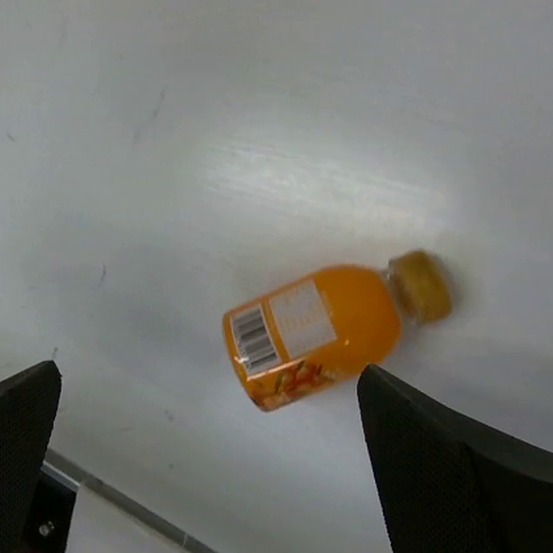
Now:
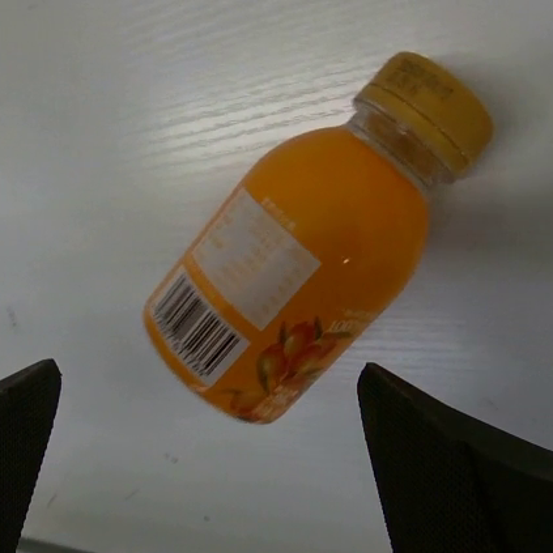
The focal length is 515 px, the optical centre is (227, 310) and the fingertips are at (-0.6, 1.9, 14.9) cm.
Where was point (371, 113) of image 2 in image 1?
[394, 273]
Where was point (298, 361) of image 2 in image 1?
[300, 383]
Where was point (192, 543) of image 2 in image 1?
[153, 481]
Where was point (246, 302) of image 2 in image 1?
[289, 340]
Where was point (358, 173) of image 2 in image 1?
[375, 301]
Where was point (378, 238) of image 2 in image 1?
[370, 338]
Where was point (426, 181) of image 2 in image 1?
[407, 319]
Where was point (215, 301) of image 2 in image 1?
[272, 332]
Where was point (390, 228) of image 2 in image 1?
[378, 336]
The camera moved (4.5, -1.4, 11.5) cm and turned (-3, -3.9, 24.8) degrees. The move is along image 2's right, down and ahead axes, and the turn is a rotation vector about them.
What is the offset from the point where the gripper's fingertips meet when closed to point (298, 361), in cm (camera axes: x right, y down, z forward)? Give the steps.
In image 1: (300, 383)
Lens distortion: small
With the camera's turn undone = (300, 383) rotated by (3, 3.9, -24.8) degrees = (353, 312)
Parallax in x = 353 − 298 = 55 px
Pixels from centre = 353 − 227 = 126 px
Depth = (focal length × move right − pixels from centre × move ahead) / parallax = (515 × 4.5 − 126 × 11.5) / 55 = (2317.5 − 1449) / 55 = 868.5 / 55 = 15.8 cm
Right of the camera = (x − centre x) × depth / focal length = (298 − 227) × 15.8 / 515 = 2.2 cm
Down from the camera = (y − centre y) × depth / focal length = (361 − 310) × 15.8 / 515 = 1.6 cm
From the fingertips = (right, down, depth) − fingertips = (2.2, 1.6, 15.8) − (-0.6, 1.9, 14.9) = (2.8, -0.3, 0.9) cm
If I closed now, would that point be between the fingertips? maybe
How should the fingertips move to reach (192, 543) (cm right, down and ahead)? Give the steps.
In image 1: (153, 481)
Lens distortion: small
With the camera's turn undone = (153, 481) rotated by (3, 3.9, -24.8) degrees = (259, 459)
Parallax in y = 459 − 543 = -84 px
Pixels from centre = 459 − 310 = 149 px
Depth = (focal length × move down − pixels from centre × move ahead) / parallax = (515 × (-1.4) − 149 × 11.5) / (-84) = (-721 − 1713.5) / (-84) = -2434.5 / (-84) = 29.0 cm
Right of the camera = (x − centre x) × depth / focal length = (192 − 227) × 29.0 / 515 = -2.0 cm
Down from the camera = (y − centre y) × depth / focal length = (543 − 310) × 29.0 / 515 = 13.1 cm
From the fingertips = (right, down, depth) − fingertips = (-2.0, 13.1, 29.0) − (-0.6, 1.9, 14.9) = (-1.4, 11.2, 14.1) cm
If I closed now, would that point be between the fingertips? no
